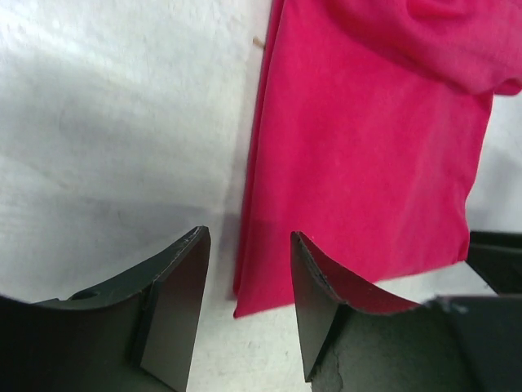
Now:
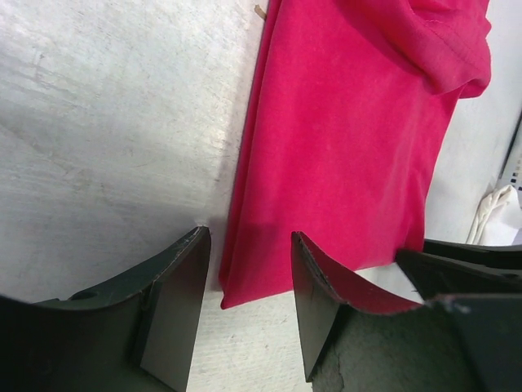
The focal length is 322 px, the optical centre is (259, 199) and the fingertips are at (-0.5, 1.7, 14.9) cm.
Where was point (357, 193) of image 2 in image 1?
[374, 205]
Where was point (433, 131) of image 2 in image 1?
[469, 131]
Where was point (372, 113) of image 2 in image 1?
[386, 124]
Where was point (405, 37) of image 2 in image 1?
[415, 47]
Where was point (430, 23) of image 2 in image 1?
[439, 31]
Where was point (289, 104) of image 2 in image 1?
[293, 126]
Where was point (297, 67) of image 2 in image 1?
[298, 91]
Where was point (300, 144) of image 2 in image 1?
[306, 162]
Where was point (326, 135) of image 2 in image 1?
[334, 151]
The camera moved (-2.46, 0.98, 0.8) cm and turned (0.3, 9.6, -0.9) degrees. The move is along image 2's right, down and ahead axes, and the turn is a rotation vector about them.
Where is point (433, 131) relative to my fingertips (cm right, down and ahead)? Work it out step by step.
Match in image 1: (469, 131)
Lens distortion: small
Without the rotation = (469, 131) rotated by (-0.3, -9.6, 0.9) degrees = (400, 141)
Shift in x = 400 - 433 = -33 px
Pixels from centre = 400 - 259 = 141 px
Depth = (focal length · move right - pixels from centre · move ahead) / shift = (322 · (-2.46) - 141 · 0.8) / (-33) = (-792.12 - 112.8) / (-33) = -904.92 / (-33) = 27.4 cm
Right of the camera ≈ 15.0 cm
Down from the camera ≈ -5.9 cm
From the fingertips = (right, down, depth) - fingertips = (15.0, -5.9, 27.4) - (-0.5, 1.7, 14.9) = (15.5, -7.6, 12.5) cm
Between the fingers? no
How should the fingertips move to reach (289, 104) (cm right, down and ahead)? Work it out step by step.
Match in image 1: (293, 126)
Lens distortion: small
Without the rotation = (293, 126) rotated by (-0.3, -9.6, 0.9) degrees = (240, 128)
Shift in x = 240 - 289 = -49 px
Pixels from centre = 240 - 259 = -19 px
Depth = (focal length · move right - pixels from centre · move ahead) / shift = (322 · (-2.46) - (-19) · 0.8) / (-49) = (-792.12 - (-15.2)) / (-49) = -776.92 / (-49) = 15.9 cm
Right of the camera = (x - centre x) · depth / focal length = (289 - 259) · 15.9 / 322 = 1.5 cm
Down from the camera = (y - centre y) · depth / focal length = (104 - 199) · 15.9 / 322 = -4.7 cm
From the fingertips = (right, down, depth) - fingertips = (1.5, -4.7, 15.9) - (-0.5, 1.7, 14.9) = (2.0, -6.4, 1.0) cm
Between the fingers? no
